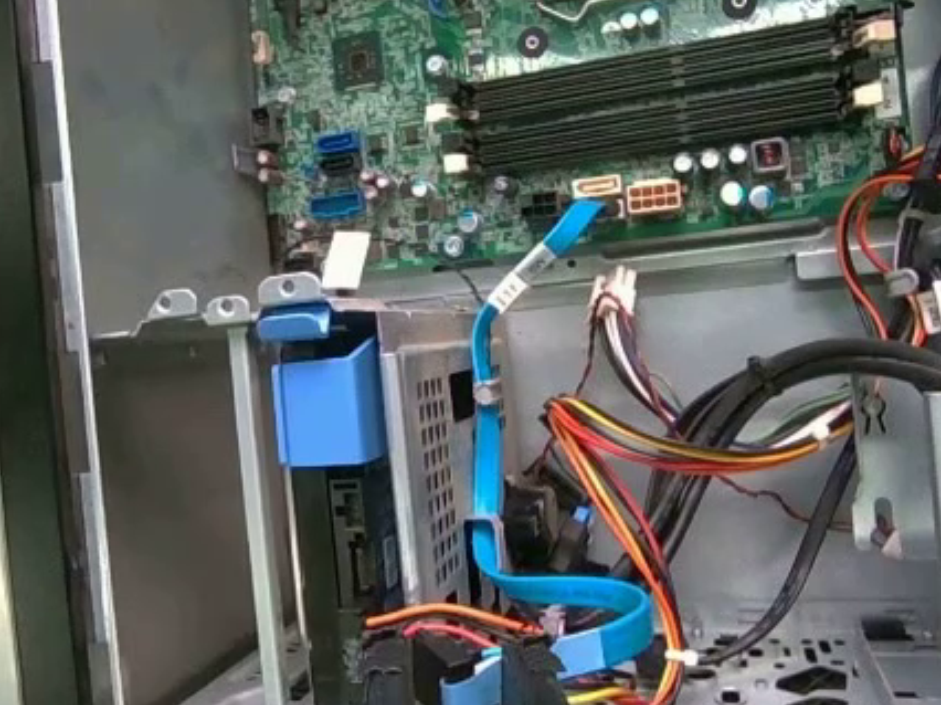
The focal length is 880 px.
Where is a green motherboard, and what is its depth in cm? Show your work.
Pixel: (526, 3)
Endpoints: (252, 37), (894, 12)
Span in the image = sqrt((894 - 252)^2 + (37 - 12)^2) = 642 px
Physical span ≈ 24.5 cm
Depth = focal length * physical span / span in the image = 880 * 24.5 / 642 = 33.6 cm
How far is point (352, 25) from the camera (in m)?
0.366
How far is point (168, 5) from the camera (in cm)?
33.2
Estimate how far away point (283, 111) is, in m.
0.375
